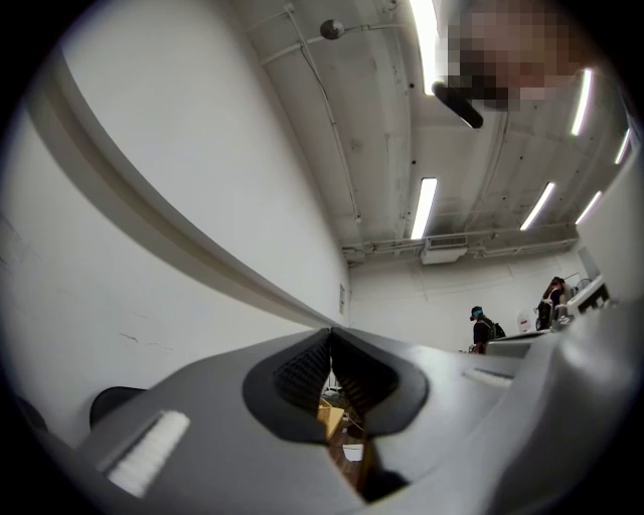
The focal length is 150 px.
- what is distance of the point at (x=373, y=149) to the camera
Answer in feet.
- About 5.7 feet.
- what is distance of the point at (x=294, y=306) to the camera
Answer in feet.
- About 4.9 feet.
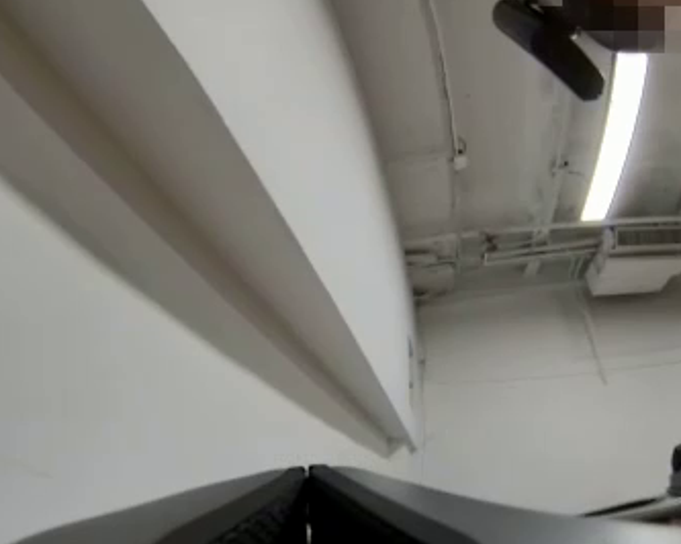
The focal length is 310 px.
- what is distance of the point at (x=506, y=332) to the camera
Answer in feet.
- About 9.9 feet.
- what is distance of the point at (x=66, y=295) to the camera
Answer in feet.
- About 0.9 feet.
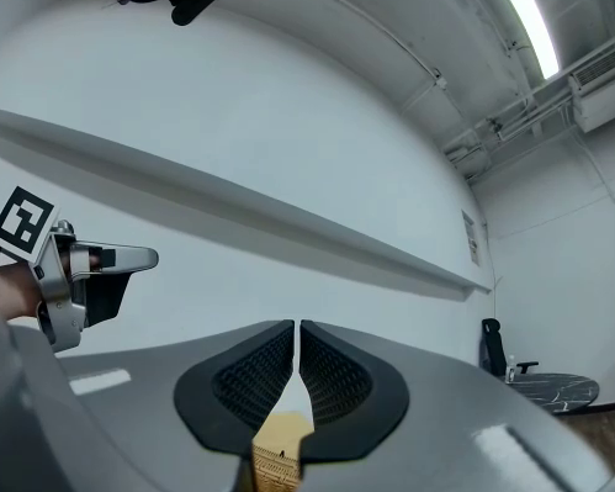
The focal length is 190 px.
- what is distance of the point at (x=164, y=149) to the camera
Answer in feet.
- About 1.4 feet.
- what is distance of the point at (x=185, y=175) to the camera
Answer in feet.
- About 1.6 feet.
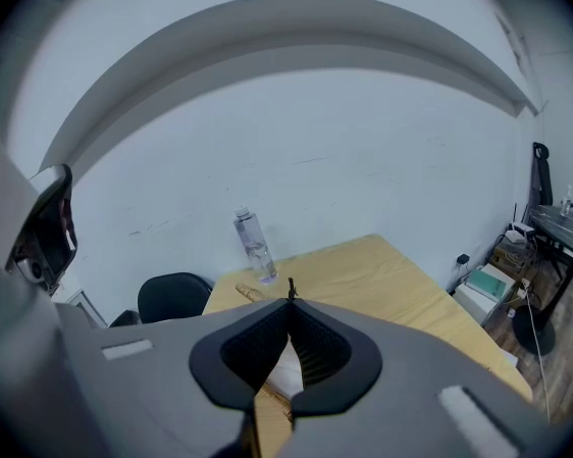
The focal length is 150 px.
- what is distance of the point at (x=218, y=231) to the camera
Answer in feet.
- About 1.6 feet.
- what is distance of the point at (x=418, y=306) to the camera
Answer in feet.
- About 0.8 feet.
